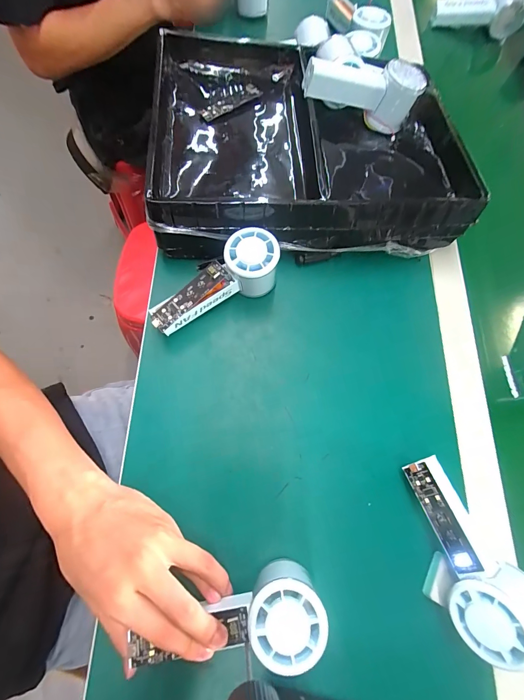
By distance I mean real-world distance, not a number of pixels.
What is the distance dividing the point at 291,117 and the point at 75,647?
29.05 inches

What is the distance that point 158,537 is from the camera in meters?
0.251

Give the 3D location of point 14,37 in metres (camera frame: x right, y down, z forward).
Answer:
(-0.395, -0.499, 0.507)

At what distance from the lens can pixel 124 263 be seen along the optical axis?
2.295 feet

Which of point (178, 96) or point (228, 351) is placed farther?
point (178, 96)

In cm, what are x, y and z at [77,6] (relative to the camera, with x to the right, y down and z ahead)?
(-29.7, -55.3, 51.1)

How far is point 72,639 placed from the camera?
40.6 cm

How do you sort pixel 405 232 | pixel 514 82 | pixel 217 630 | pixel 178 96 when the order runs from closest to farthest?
1. pixel 217 630
2. pixel 405 232
3. pixel 178 96
4. pixel 514 82

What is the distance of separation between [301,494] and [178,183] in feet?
1.227

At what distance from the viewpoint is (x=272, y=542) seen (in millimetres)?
329

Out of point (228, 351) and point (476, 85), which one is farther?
point (476, 85)

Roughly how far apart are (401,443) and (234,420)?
0.184 metres

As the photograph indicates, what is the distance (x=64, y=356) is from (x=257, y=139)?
38.66 inches

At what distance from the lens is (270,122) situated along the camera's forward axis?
416 millimetres

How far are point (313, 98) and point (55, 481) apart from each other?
505 mm

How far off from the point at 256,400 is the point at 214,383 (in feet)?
0.162

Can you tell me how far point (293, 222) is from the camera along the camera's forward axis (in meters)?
0.350

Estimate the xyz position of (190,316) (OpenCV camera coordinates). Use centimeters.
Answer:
(-7.8, -3.6, 34.4)

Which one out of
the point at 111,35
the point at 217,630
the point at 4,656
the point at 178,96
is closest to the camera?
the point at 217,630

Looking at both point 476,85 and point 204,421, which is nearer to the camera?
point 204,421

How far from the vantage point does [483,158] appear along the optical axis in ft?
2.400

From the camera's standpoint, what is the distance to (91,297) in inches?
45.47

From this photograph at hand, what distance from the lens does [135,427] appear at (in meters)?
0.322
